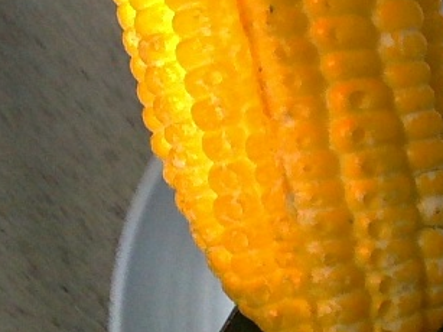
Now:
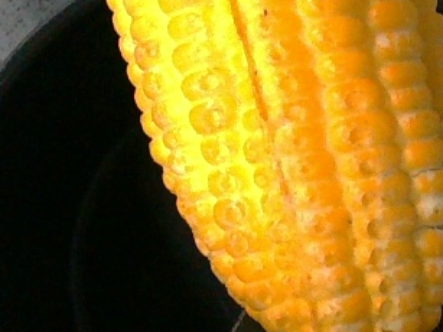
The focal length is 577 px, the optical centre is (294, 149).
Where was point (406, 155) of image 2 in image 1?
moved
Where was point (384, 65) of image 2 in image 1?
moved
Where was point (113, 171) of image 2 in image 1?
out of view
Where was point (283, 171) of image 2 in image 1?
moved
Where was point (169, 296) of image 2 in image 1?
out of view
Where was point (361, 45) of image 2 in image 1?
moved
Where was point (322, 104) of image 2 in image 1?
moved
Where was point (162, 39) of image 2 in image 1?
moved
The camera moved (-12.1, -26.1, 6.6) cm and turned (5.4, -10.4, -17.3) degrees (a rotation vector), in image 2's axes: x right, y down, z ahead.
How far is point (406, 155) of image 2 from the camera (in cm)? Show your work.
In image 1: it moved, so can't triangulate
Depth: about 7.7 cm
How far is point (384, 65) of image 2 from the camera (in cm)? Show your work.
In image 1: it moved, so can't triangulate
Depth: about 7.7 cm
